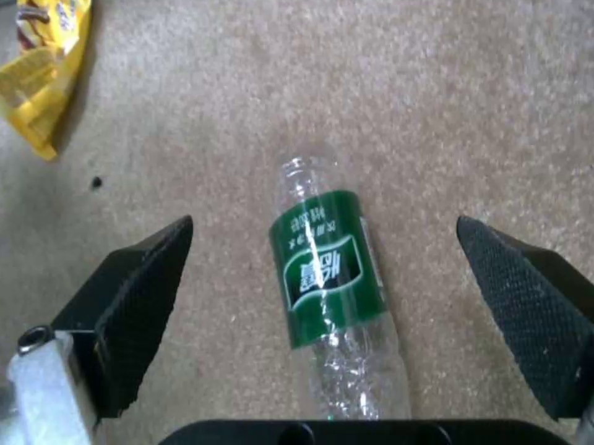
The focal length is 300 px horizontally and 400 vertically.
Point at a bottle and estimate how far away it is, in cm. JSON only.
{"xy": [351, 372], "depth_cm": 15.8}
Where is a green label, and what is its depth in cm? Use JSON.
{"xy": [331, 285], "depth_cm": 16.4}
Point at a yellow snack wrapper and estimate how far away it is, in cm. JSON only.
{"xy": [52, 26], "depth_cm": 33.1}
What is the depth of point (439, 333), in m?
0.193
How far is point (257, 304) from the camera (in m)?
0.230
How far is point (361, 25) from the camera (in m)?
0.269
